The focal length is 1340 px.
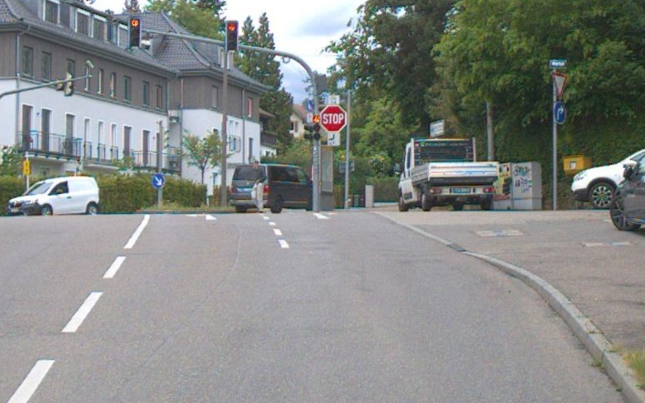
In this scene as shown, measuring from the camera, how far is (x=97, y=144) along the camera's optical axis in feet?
260

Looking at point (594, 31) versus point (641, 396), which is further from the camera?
point (594, 31)

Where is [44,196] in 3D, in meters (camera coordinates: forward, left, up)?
(56.81, 11.85, 0.20)

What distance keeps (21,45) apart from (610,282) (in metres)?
59.5

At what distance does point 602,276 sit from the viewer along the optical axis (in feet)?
51.2

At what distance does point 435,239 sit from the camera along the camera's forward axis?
75.0 feet

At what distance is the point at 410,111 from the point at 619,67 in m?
19.6

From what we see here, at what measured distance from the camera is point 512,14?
39435 mm

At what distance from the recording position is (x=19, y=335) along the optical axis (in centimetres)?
1123

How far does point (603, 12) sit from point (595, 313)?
26374mm

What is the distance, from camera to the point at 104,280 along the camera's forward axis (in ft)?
51.4

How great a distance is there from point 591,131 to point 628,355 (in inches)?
1208

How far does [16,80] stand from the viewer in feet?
230

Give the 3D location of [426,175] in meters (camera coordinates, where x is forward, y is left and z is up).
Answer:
(39.78, -3.09, 0.74)

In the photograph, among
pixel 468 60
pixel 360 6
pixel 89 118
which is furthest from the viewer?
pixel 89 118

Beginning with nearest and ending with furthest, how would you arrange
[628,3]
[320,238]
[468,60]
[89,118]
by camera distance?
[320,238], [628,3], [468,60], [89,118]

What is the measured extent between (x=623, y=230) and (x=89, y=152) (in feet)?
191

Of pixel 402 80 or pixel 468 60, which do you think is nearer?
pixel 468 60

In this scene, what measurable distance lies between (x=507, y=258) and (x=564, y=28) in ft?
70.5

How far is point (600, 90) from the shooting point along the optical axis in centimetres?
3817

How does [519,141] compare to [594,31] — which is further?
[519,141]

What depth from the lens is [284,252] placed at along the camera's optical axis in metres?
19.6

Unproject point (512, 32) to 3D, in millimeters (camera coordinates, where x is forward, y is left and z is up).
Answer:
(38800, -5534, 4673)
